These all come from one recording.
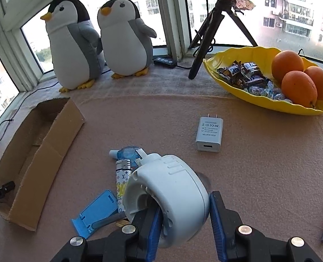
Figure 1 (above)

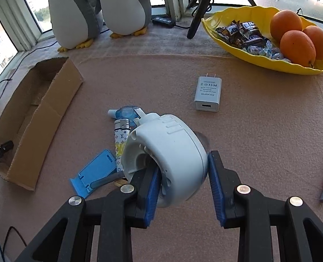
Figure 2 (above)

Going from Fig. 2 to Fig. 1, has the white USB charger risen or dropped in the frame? dropped
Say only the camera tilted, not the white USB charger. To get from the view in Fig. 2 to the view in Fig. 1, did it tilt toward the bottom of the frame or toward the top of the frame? toward the top of the frame
